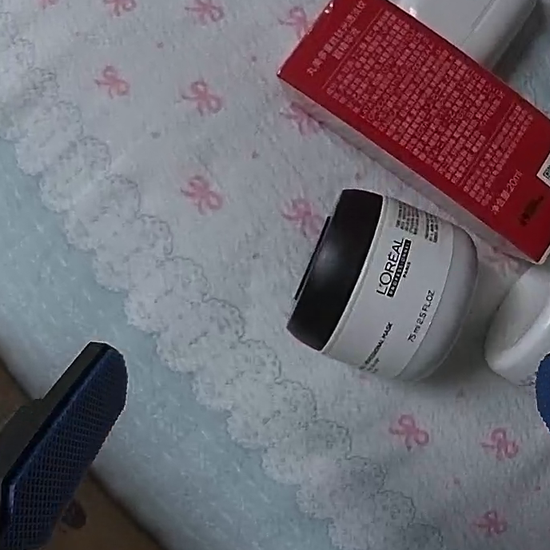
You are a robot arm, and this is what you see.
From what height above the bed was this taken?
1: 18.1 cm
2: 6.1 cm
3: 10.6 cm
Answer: 1
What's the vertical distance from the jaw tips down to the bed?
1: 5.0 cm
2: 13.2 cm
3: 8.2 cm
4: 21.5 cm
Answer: 1
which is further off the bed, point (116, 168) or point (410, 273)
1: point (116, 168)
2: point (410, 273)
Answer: 2
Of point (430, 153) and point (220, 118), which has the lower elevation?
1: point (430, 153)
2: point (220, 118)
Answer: 2
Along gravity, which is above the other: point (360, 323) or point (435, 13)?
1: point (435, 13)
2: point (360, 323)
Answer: 2
